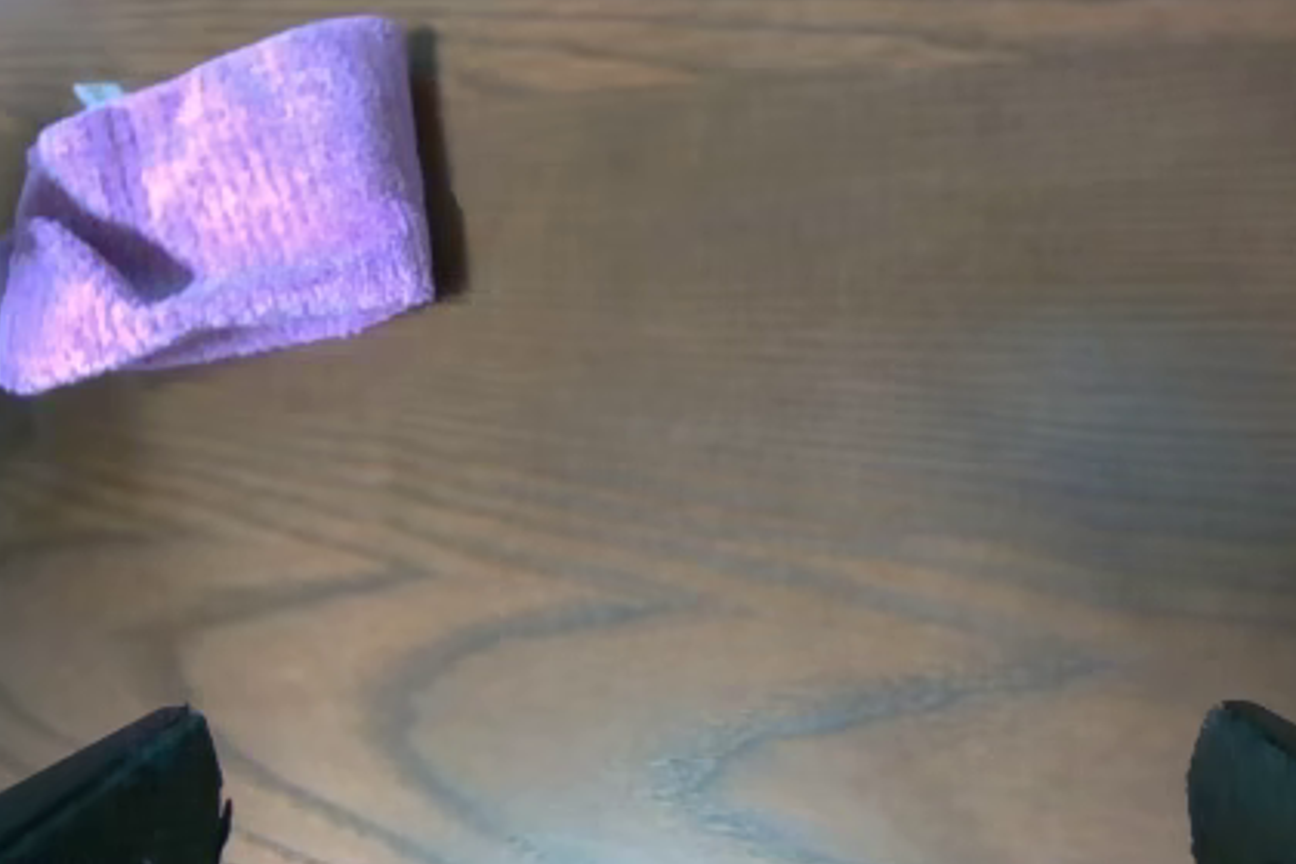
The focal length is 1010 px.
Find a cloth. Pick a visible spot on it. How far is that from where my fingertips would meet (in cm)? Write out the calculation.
Where the fingertips would meet: at (686, 790), depth: about 9.5 cm
Cloth: at (220, 229), depth: about 35.1 cm
Ahead = object depth - fingertip depth = 35.1 - 9.5 = 25.6 cm
Right of the fingertips: about -16.5 cm
Down from the fingertips: about -10.3 cm
Total distance = sqrt(ahead^2 + right^2 + down^2) = sqrt(25.6^2 + (-16.5)^2 + (-10.3)^2) = 32.2 cm
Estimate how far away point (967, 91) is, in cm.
30.9
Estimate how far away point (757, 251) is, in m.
0.313
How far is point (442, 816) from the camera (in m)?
0.283
